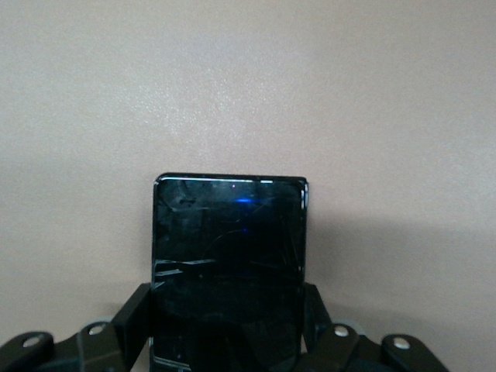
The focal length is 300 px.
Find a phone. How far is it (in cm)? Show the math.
Location: (228, 256)
Endpoints: (152, 271), (303, 276)
Size in the image = √((303 - 152)² + (276 - 271)²) = 151 px
Actual size ≈ 7.2 cm
Distance = focal length × actual size / size in the image = 300 × 7.2 / 151 = 14.3 cm
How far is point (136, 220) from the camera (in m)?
0.15
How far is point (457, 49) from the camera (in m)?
0.14
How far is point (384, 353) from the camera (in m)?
0.10
